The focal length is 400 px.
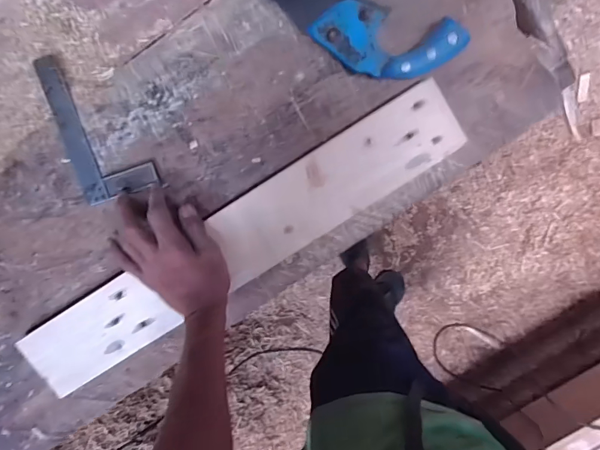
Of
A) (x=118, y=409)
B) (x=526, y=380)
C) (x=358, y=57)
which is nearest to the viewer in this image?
(x=358, y=57)

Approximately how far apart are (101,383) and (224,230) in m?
0.282

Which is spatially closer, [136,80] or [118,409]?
[136,80]

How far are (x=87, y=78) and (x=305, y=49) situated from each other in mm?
276

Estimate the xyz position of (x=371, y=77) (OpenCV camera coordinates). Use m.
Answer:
(0.088, -0.182, 0.488)

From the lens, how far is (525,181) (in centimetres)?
118.5

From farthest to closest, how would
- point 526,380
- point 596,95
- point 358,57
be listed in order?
point 526,380 > point 596,95 > point 358,57

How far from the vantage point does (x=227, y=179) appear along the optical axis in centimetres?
51.5

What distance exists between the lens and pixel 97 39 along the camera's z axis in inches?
19.41

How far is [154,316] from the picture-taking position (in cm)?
52.7

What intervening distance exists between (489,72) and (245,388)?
103.9cm

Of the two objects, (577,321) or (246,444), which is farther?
(577,321)

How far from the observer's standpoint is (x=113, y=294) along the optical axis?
512 mm

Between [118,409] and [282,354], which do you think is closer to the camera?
[118,409]

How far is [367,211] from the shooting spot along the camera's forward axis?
528mm

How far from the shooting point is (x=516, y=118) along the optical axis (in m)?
0.513

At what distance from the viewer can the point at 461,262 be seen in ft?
4.167

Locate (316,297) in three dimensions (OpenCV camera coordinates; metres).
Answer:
(0.055, 0.237, 1.307)

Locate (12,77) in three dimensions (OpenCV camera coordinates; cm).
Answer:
(-36.5, -18.7, 49.6)

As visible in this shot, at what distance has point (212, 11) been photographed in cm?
48.0

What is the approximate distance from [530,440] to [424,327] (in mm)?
403

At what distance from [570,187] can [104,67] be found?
4.180 feet

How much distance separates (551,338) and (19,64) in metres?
1.528
